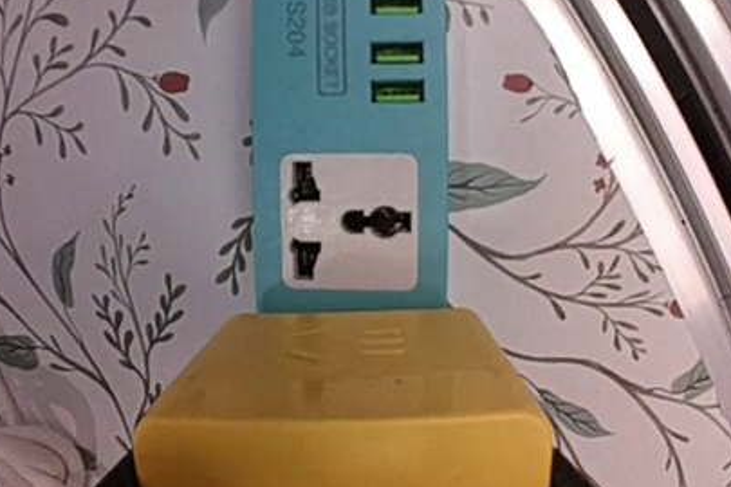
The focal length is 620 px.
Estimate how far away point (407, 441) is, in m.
0.07
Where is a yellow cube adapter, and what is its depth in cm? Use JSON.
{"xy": [343, 466], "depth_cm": 7.5}
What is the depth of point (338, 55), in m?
0.15
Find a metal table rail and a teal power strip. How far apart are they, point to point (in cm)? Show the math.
Metal table rail: pixel (712, 105), depth ≈ 17.0 cm
Teal power strip: pixel (347, 105), depth ≈ 14.9 cm
Difference across the image ≈ 11.5 cm
Depth difference = 17.0 - 14.9 = 2.1 cm
Straight-line distance = sqrt(difference across the image^2 + depth difference^2) = sqrt(11.5^2 + 2.1^2) = 11.7 cm
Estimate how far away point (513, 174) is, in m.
0.17
